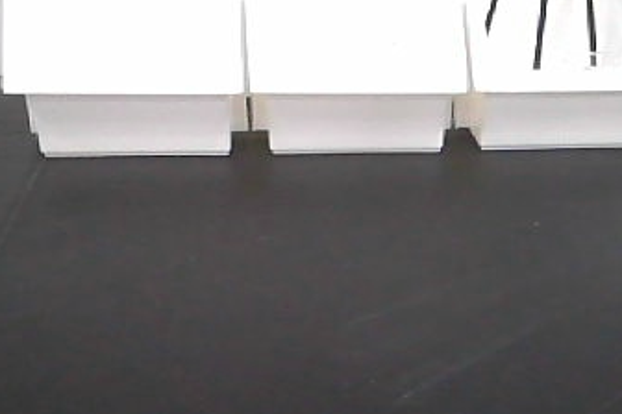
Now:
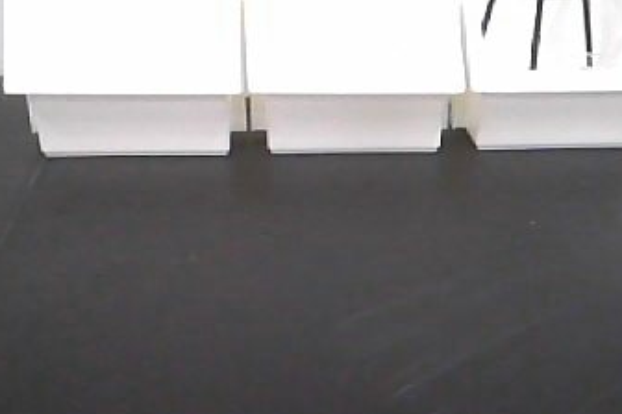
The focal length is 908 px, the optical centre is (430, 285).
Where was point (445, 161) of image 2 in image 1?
[448, 162]
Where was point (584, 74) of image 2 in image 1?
[587, 74]
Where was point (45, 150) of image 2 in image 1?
[44, 151]
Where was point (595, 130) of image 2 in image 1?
[599, 130]
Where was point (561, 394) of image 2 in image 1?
[567, 400]
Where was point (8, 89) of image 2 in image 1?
[7, 89]
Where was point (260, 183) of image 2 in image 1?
[261, 184]
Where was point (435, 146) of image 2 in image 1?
[438, 147]
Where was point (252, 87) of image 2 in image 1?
[254, 87]
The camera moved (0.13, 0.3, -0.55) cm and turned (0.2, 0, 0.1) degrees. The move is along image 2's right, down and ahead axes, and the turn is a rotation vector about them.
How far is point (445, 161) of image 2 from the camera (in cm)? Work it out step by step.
Same point in image 1: (448, 162)
Lens distortion: small
With the camera's turn undone = (448, 162) rotated by (-0.2, 0, -0.1) degrees = (448, 165)
Parallax in y = 165 - 161 = 4 px, too small to triangulate
Depth by eye ≈ 67.6 cm
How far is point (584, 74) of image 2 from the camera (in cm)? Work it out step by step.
Same point in image 1: (587, 74)
Lens distortion: small
With the camera's turn undone = (587, 74) rotated by (-0.2, 0, -0.1) degrees = (587, 77)
Parallax in x = 587 - 584 = 3 px, too small to triangulate
Depth by eye ≈ 66.9 cm
